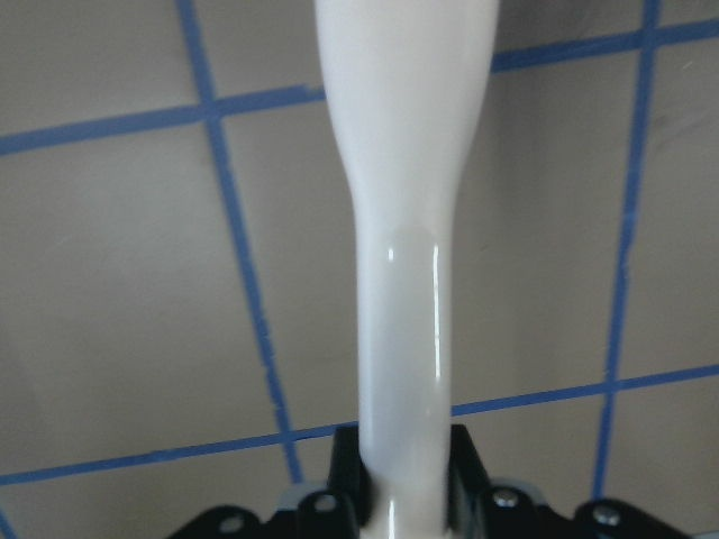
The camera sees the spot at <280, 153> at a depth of 30.2 centimeters.
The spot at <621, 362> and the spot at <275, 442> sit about 26.9 centimeters from each other.
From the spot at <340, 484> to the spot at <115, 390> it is 30.1 centimeters.
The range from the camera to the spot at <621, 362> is 38.8 centimeters.
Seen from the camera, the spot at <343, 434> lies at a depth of 15.0 centimeters.
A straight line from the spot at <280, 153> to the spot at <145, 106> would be 7.7 centimeters long.
